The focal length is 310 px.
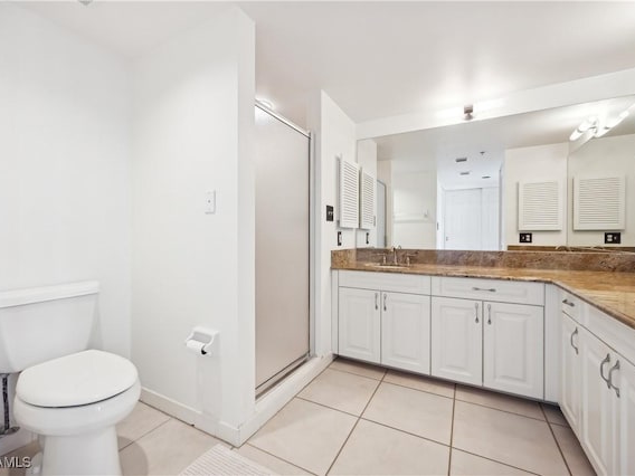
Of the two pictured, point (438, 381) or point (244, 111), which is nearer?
point (244, 111)

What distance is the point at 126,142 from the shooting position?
76.6 inches

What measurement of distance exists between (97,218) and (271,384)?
1442 mm

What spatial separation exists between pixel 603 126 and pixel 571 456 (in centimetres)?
201

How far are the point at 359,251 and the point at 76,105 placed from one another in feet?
7.58

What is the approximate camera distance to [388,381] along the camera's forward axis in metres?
2.23

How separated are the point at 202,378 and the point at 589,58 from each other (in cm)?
292

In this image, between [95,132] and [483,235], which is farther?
[483,235]

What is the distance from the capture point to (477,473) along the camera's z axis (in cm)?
140

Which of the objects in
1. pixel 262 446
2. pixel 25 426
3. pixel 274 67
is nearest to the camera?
pixel 25 426

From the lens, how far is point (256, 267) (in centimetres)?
181

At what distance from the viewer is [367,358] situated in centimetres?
240

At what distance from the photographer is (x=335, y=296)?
254 centimetres

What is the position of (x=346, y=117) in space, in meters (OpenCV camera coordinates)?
(0.25, -1.06, 2.77)

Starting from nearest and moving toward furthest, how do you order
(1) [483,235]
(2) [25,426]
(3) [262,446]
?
(2) [25,426] < (3) [262,446] < (1) [483,235]

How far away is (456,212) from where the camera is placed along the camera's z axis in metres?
2.61

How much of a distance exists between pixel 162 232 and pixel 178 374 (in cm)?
81

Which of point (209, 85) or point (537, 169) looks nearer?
point (209, 85)

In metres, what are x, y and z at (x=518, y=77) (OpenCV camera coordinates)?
(1.36, -1.09, 2.15)

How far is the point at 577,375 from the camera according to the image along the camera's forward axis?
1.50 meters

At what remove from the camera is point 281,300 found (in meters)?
2.05

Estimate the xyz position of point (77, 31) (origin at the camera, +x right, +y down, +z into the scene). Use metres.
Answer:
(-1.32, -1.14, 1.70)

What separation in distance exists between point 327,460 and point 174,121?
1923mm
